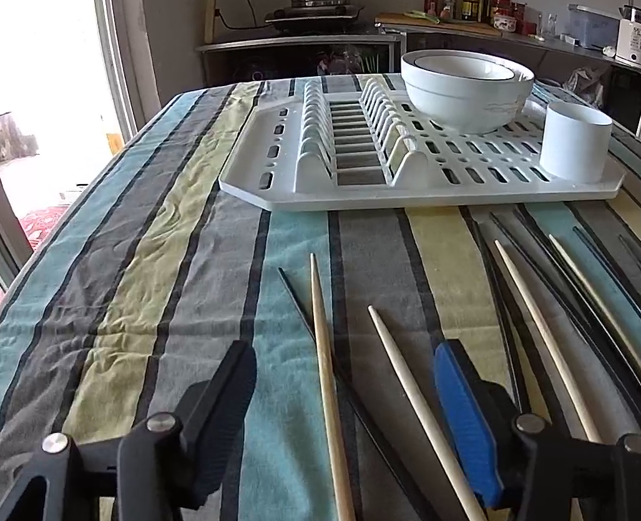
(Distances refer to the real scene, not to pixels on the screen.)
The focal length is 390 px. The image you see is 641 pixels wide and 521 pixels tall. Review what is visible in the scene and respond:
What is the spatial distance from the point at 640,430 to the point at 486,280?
0.444 feet

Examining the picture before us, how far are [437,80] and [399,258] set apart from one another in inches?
8.18

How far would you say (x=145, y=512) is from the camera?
0.050 m

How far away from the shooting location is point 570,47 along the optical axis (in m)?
1.051

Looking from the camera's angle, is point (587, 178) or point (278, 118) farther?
point (278, 118)

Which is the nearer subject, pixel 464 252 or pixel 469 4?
pixel 464 252

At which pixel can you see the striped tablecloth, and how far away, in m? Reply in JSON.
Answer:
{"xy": [150, 256], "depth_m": 0.267}

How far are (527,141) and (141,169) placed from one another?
1.419 ft

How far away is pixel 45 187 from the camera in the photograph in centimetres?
194.4

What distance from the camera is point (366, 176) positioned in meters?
0.319

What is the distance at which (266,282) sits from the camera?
0.237 metres

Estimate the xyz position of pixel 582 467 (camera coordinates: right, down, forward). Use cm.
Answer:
(5.2, 4.3, 5.6)

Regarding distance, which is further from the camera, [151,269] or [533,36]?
[533,36]

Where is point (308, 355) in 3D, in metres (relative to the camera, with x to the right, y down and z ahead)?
(-0.006, 0.049, 0.194)

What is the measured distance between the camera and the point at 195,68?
4.040 ft

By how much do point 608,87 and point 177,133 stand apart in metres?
1.793

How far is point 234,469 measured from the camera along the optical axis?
0.148 meters

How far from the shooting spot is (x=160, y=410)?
171 millimetres
